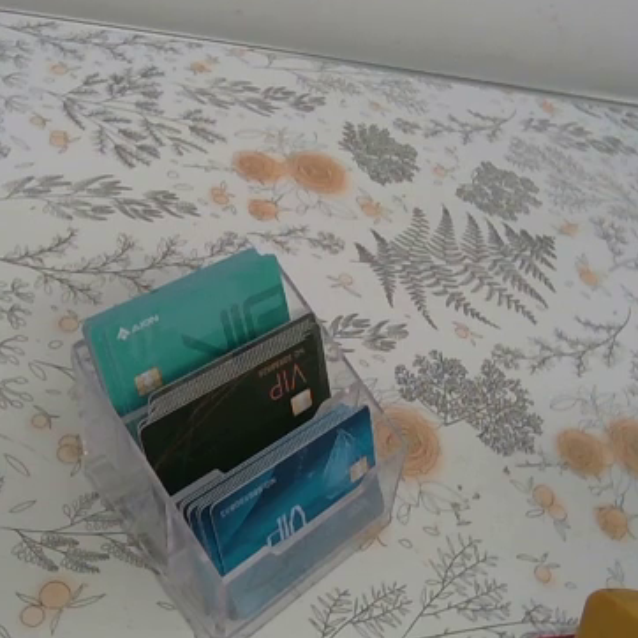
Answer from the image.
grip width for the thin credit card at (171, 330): 3 cm
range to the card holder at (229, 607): 25 cm
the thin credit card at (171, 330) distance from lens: 27 cm
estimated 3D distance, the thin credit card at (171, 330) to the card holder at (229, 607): 11 cm
